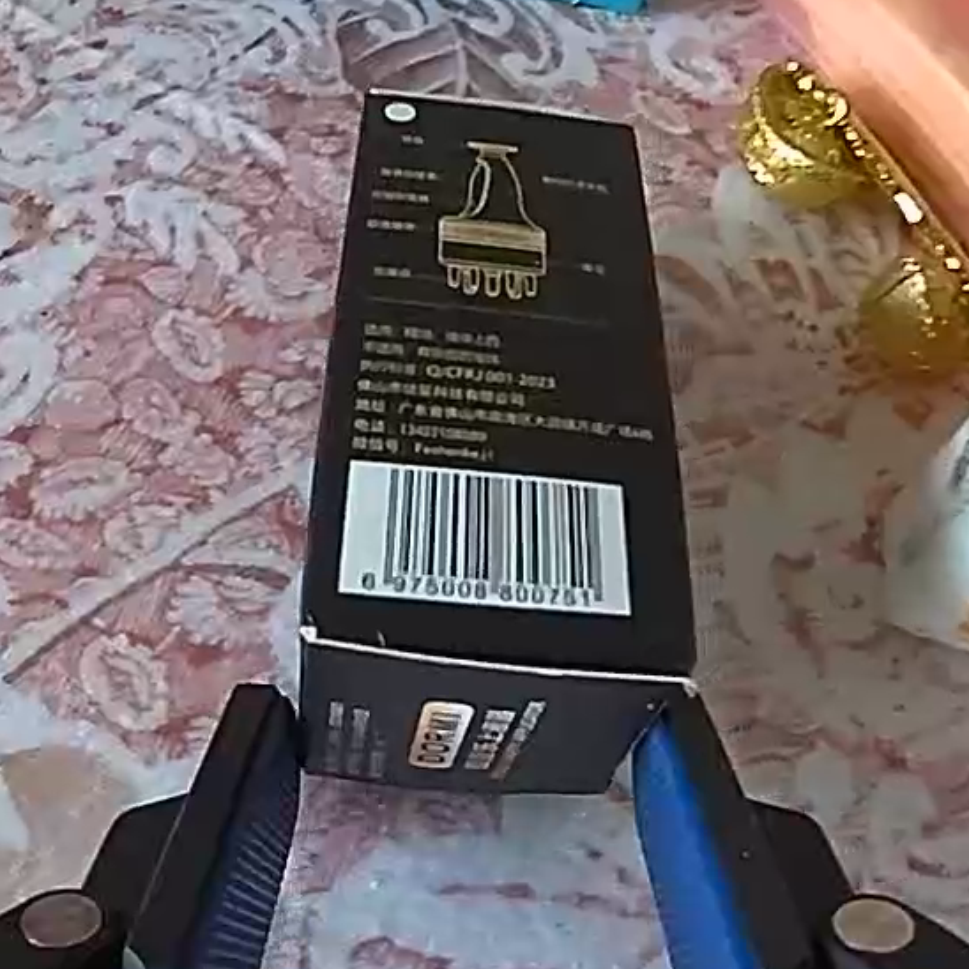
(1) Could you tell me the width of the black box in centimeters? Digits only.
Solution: 3.7
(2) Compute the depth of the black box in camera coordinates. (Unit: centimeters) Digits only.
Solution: 10.2
